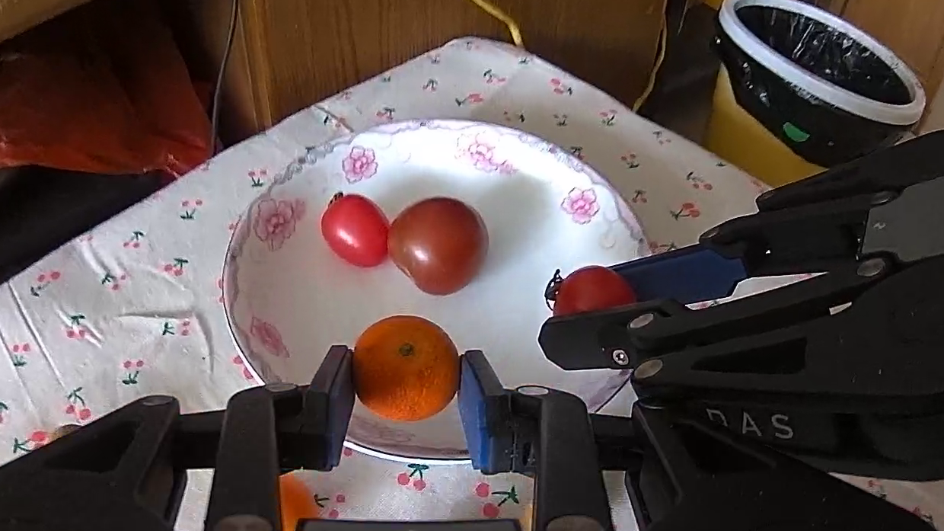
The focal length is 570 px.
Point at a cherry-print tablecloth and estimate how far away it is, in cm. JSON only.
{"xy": [62, 311], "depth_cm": 22.4}
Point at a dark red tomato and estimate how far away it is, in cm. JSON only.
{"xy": [438, 244], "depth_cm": 21.9}
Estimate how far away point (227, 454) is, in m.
0.073
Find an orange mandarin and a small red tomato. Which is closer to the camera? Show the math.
Orange mandarin: at (406, 368), depth ≈ 14.0 cm
Small red tomato: at (355, 228), depth ≈ 23.6 cm
Depths: 14.0 < 23.6
Answer: orange mandarin
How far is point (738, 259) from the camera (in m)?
0.138
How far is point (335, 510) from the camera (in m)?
0.179
